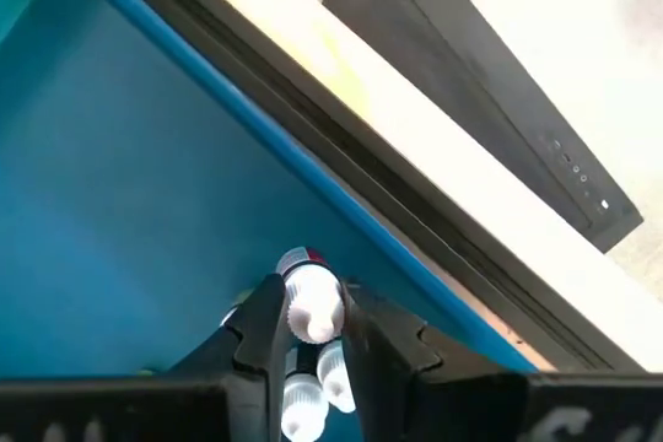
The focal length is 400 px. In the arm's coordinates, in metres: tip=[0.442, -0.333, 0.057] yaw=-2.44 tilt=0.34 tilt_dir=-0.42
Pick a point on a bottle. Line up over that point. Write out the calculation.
Bottle: at (316, 308)
Spot straight below the gripper: (314, 289)
Gap right in the image ~ 0.001 m
Gap up in the image ~ -0.001 m
Image right, in the arm's axes = (cos(yaw), sin(yaw)) = (cos(-2.44), sin(-2.44)) = (-0.764, -0.645)
Image up, in the arm's axes = (-sin(yaw), cos(yaw)) = (0.645, -0.764)
Move = gap right * image right + gap up * image up = 0.001 * (-0.764, -0.645) + (-0.001) * (0.645, -0.764) = (-0.001, 0.000) m
Target = tip + move = (0.442, -0.333) + (-0.001, 0.000) = (0.441, -0.333) m
Length of the move = sqrt((-0.001)**2 + 0.000**2) = 0.001 m
Lined up before the move (within 0.02 m)? 0.001 < 0.02, so yes
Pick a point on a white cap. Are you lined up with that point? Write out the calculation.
White cap: at (333, 370)
Spot straight below the gripper: (314, 289)
Gap right in the image ~ 0.005 m
Gap up in the image ~ -0.022 m
Image right, in the arm's axes = (cos(yaw), sin(yaw)) = (cos(-2.44), sin(-2.44)) = (-0.764, -0.645)
Image up, in the arm's axes = (-sin(yaw), cos(yaw)) = (0.645, -0.764)
Move = gap right * image right + gap up * image up = 0.005 * (-0.764, -0.645) + (-0.022) * (0.645, -0.764) = (-0.018, 0.014) m
Target = tip + move = (0.442, -0.333) + (-0.018, 0.014) = (0.424, -0.319) m
Length of the move = sqrt((-0.018)**2 + 0.014**2) = 0.023 m
Lined up (within 0.02 m)? 0.023 >= 0.02, so no
